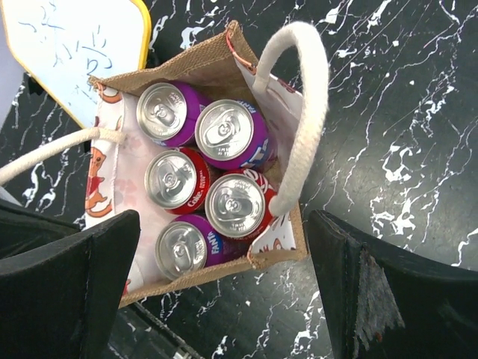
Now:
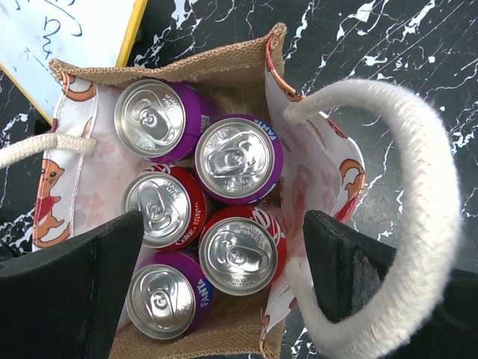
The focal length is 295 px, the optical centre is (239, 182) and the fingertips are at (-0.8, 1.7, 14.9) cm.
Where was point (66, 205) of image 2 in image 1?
[108, 185]
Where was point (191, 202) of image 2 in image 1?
[196, 170]
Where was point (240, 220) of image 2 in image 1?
[233, 176]
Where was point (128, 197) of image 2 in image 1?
[150, 174]
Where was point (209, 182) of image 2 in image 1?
[208, 152]
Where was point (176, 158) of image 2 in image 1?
[184, 140]
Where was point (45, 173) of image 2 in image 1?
[93, 157]
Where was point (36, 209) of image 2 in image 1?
[87, 187]
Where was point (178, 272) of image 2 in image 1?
[192, 226]
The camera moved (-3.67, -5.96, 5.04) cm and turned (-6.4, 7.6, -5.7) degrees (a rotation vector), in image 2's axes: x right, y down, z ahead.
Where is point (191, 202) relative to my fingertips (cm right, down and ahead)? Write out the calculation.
Same point in image 1: (196, 170)
Lens distortion: small
Corrected for the turn = (196, 170) rotated by (6.4, -7.6, 5.7) degrees = (157, 129)
Parallax in y = 129 - 202 = -73 px
Pixels from centre = 129 - 182 = -53 px
Depth = (focal length * move down - pixels from centre * move ahead) / parallax = (295 * (-5.96) - (-53) * 5.04) / (-73) = (-1758.2 - (-267.12)) / (-73) = -1491.08 / (-73) = 20.4 cm
Right of the camera = (x - centre x) * depth / focal length = (191 - 239) * 20.4 / 295 = -3.3 cm
Down from the camera = (y - centre y) * depth / focal length = (202 - 182) * 20.4 / 295 = 1.4 cm
From the fingertips = (right, down, depth) - fingertips = (-3.3, 1.4, 20.4) - (-0.8, 1.7, 14.9) = (-2.5, -0.3, 5.5) cm
Would closing now pinch that exact spot? no
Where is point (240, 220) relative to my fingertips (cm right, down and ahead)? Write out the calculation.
Same point in image 1: (233, 176)
Lens distortion: small
Corrected for the turn = (233, 176) rotated by (6.4, -7.6, 5.7) degrees = (196, 140)
Parallax in y = 140 - 220 = -80 px
Pixels from centre = 140 - 182 = -42 px
Depth = (focal length * move down - pixels from centre * move ahead) / parallax = (295 * (-5.96) - (-42) * 5.04) / (-80) = (-1758.2 - (-211.68)) / (-80) = -1546.52 / (-80) = 19.3 cm
Right of the camera = (x - centre x) * depth / focal length = (240 - 239) * 19.3 / 295 = 0.1 cm
Down from the camera = (y - centre y) * depth / focal length = (220 - 182) * 19.3 / 295 = 2.5 cm
From the fingertips = (right, down, depth) - fingertips = (0.1, 2.5, 19.3) - (-0.8, 1.7, 14.9) = (0.9, 0.8, 4.4) cm
Would closing now pinch that exact spot? no
